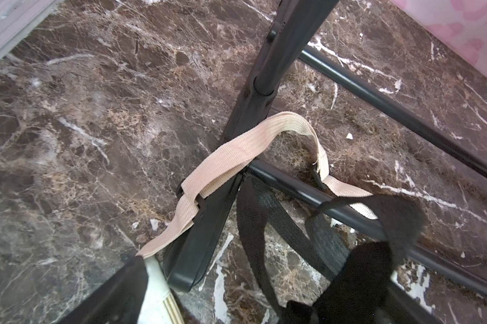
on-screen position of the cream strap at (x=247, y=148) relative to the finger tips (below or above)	above
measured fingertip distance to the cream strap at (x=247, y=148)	5 in
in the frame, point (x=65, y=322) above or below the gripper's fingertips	below
